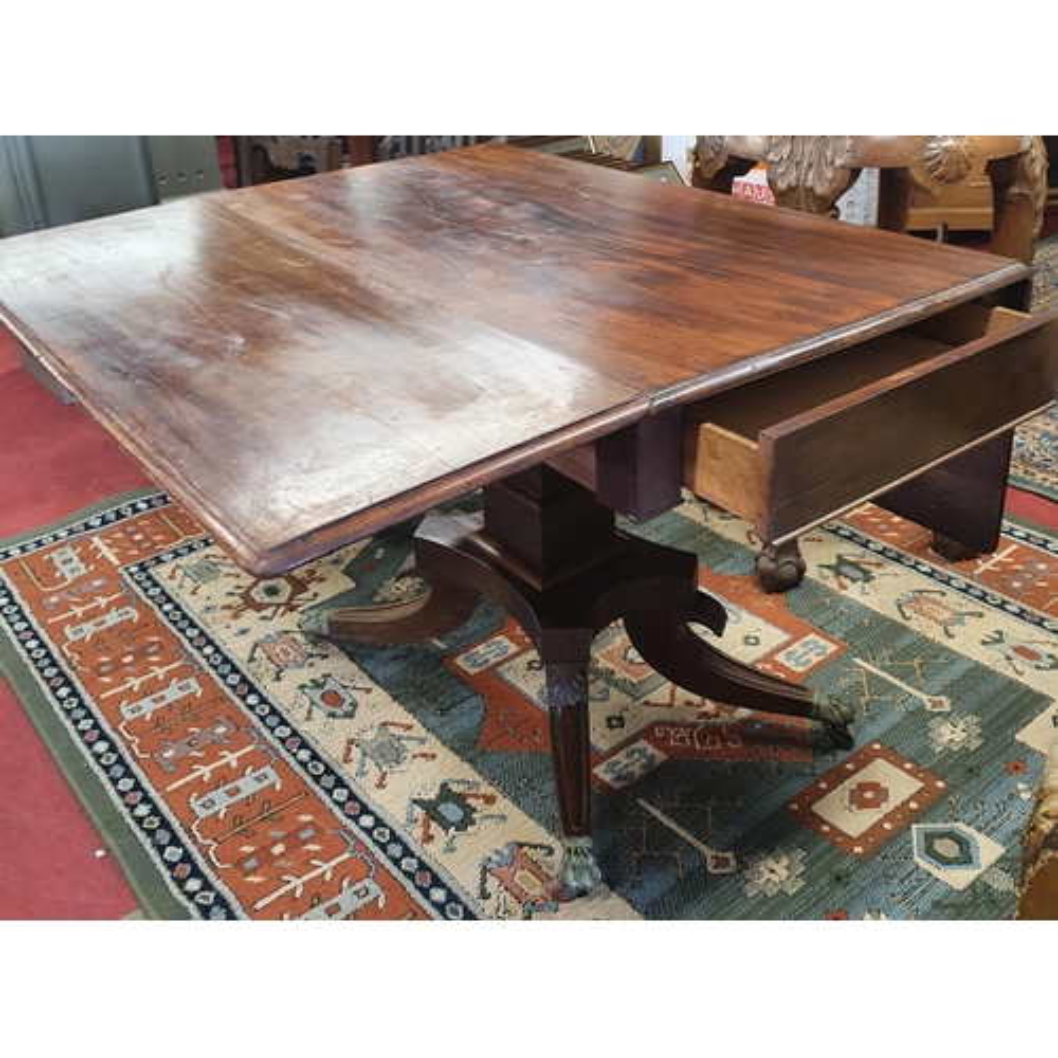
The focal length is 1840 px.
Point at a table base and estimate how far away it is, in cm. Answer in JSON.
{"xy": [572, 608], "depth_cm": 228.2}
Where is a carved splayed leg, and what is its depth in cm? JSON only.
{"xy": [572, 777], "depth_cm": 225.0}
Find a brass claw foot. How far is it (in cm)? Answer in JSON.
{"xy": [576, 870], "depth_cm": 224.8}
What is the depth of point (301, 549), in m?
1.73
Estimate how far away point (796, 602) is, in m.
2.76
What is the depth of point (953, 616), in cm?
269.8
